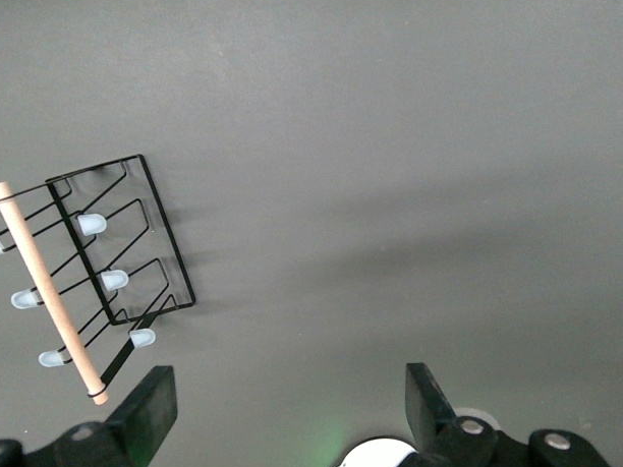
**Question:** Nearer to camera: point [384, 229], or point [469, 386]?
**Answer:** point [384, 229]

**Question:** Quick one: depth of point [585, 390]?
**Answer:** 64.7 centimeters

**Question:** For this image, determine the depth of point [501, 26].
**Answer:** 48.2 centimeters

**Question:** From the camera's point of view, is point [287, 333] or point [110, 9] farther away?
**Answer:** point [287, 333]

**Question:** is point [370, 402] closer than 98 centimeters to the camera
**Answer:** yes

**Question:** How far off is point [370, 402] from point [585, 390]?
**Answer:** 36.5 centimeters

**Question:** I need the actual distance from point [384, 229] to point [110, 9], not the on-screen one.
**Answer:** 43.6 centimeters

